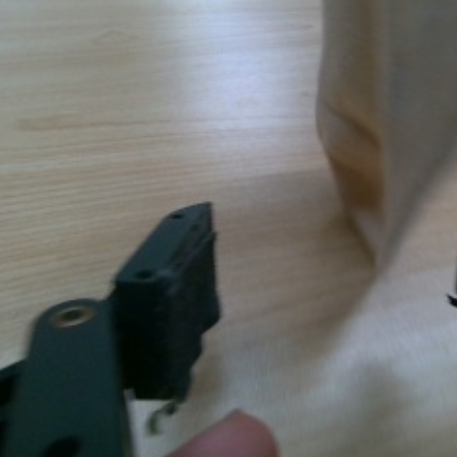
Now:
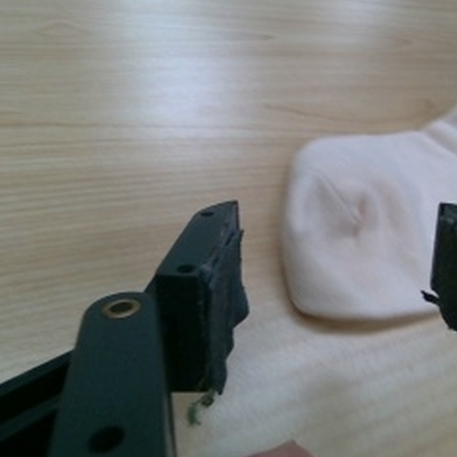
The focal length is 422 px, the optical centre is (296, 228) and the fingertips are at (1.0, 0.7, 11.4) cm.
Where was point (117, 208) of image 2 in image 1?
[161, 196]
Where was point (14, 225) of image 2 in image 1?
[72, 215]
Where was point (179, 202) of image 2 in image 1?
[217, 190]
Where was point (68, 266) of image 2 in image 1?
[118, 250]
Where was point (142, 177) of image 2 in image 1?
[185, 167]
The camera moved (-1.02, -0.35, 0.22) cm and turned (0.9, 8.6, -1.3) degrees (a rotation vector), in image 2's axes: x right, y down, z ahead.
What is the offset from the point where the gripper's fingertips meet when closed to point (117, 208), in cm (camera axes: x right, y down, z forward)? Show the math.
Match in image 1: (161, 196)
Lens distortion: small
Without the rotation = (161, 196) rotated by (-0.9, -8.6, 1.3) degrees = (88, 197)
Shift in x = 88 - 117 = -29 px
Pixels from centre = 88 - 296 = -208 px
Depth = (focal length · move right - pixels from centre · move ahead) / shift = (422 · (-1.02) - (-208) · 0.22) / (-29) = (-430.44 - (-45.76)) / (-29) = -384.68 / (-29) = 13.3 cm
Right of the camera = (x - centre x) · depth / focal length = (117 - 296) · 13.3 / 422 = -5.6 cm
Down from the camera = (y - centre y) · depth / focal length = (208 - 228) · 13.3 / 422 = -0.6 cm
From the fingertips = (right, down, depth) - fingertips = (-5.6, -0.6, 13.3) - (1.0, 0.7, 11.4) = (-6.6, -1.3, 1.9) cm
If I closed now, would that point be between the fingertips? no
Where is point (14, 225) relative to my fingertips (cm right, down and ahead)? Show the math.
Match in image 1: (72, 215)
Lens distortion: small
Without the rotation = (72, 215) rotated by (-0.9, -8.6, 1.3) degrees = (-16, 214)
Shift in x = -16 - 14 = -30 px
Pixels from centre = -16 - 296 = -312 px
Depth = (focal length · move right - pixels from centre · move ahead) / shift = (422 · (-1.02) - (-312) · 0.22) / (-30) = (-430.44 - (-68.64)) / (-30) = -361.8 / (-30) = 12.1 cm
Right of the camera = (x - centre x) · depth / focal length = (14 - 296) · 12.1 / 422 = -8.1 cm
Down from the camera = (y - centre y) · depth / focal length = (225 - 228) · 12.1 / 422 = -0.1 cm
From the fingertips = (right, down, depth) - fingertips = (-8.1, -0.1, 12.1) - (1.0, 0.7, 11.4) = (-9.1, -0.8, 0.7) cm
If I closed now, would that point be between the fingertips? no
